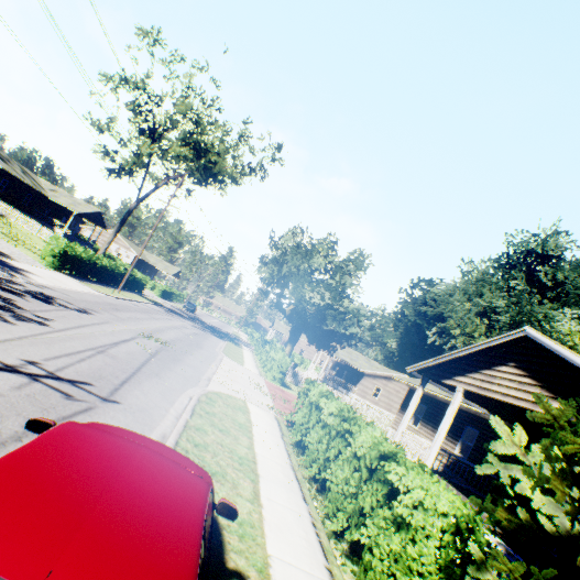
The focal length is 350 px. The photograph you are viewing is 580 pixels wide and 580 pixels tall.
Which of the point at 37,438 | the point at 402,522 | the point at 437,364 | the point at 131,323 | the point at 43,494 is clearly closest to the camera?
the point at 43,494

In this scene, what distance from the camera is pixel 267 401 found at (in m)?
17.1

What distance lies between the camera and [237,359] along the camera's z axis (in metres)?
26.9

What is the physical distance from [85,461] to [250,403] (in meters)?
12.4

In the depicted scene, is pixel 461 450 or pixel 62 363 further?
pixel 461 450

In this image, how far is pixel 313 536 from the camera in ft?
20.3

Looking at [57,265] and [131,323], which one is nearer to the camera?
[131,323]

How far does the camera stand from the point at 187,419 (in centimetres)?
866

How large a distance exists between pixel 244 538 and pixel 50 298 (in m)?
13.7

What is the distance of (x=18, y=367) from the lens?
273 inches

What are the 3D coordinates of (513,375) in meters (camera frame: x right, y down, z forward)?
(6.89, 2.69, 11.00)

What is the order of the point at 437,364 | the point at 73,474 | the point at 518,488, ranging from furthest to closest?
1. the point at 437,364
2. the point at 518,488
3. the point at 73,474

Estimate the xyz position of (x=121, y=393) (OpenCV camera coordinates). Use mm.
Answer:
(-4158, 2567, 8431)

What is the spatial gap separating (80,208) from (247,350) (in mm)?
33843

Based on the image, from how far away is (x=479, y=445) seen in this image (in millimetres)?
17263

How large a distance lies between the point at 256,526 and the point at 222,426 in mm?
4238

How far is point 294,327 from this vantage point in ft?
110

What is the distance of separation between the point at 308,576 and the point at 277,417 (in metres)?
9.43

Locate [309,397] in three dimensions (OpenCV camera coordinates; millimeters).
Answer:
(714, 4037, 12920)

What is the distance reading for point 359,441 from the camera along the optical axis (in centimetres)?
750

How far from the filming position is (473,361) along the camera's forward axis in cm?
1300

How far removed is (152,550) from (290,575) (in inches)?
158

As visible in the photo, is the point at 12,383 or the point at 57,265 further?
the point at 57,265
